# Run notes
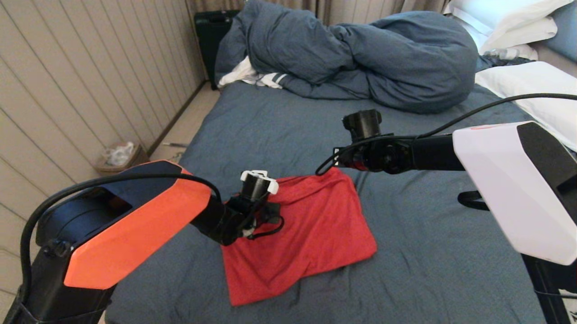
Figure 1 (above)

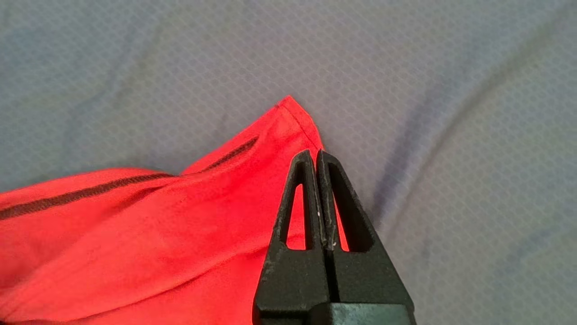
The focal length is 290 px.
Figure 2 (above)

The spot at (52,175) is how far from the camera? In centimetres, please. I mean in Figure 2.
Roughly 22.5 cm.

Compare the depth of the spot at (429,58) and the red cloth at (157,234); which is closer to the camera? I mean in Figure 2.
The red cloth at (157,234).

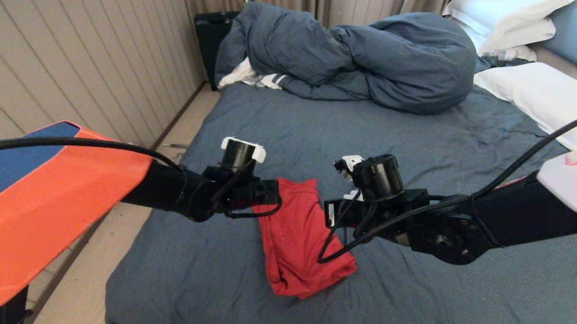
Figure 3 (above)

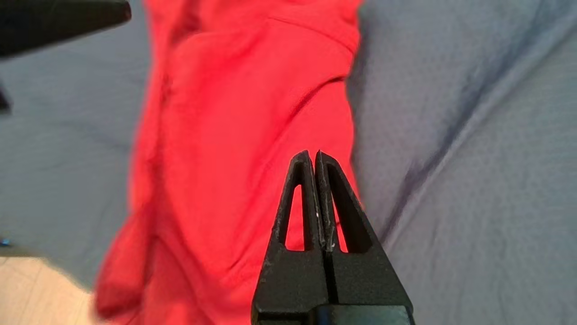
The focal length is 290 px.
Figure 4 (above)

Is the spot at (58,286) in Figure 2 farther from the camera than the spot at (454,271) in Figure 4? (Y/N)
N.

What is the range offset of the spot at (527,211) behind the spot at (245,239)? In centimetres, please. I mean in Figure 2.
Roughly 3.6 cm.

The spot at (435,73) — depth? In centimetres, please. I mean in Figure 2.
Roughly 23.6 cm.

